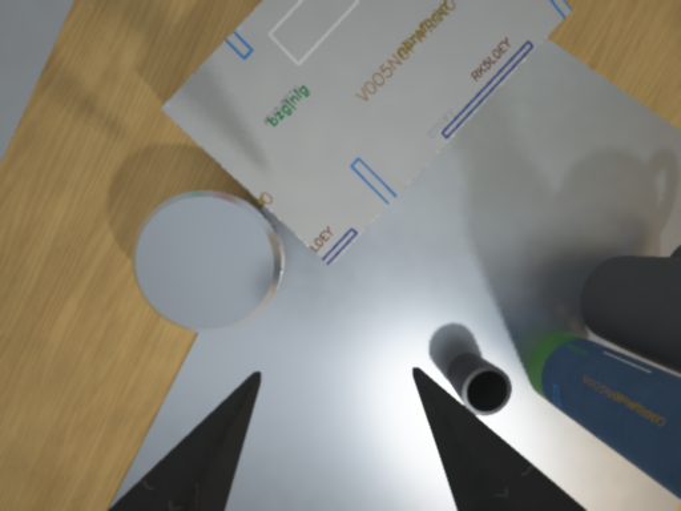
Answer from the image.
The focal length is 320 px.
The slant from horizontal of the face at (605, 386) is 90 deg.
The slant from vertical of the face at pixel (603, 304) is 4 deg.
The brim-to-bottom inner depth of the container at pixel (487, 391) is 0.026 m.
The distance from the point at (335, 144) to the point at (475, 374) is 0.176 m.
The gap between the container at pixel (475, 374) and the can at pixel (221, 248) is 0.141 m.
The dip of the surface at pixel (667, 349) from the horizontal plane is 89 deg.
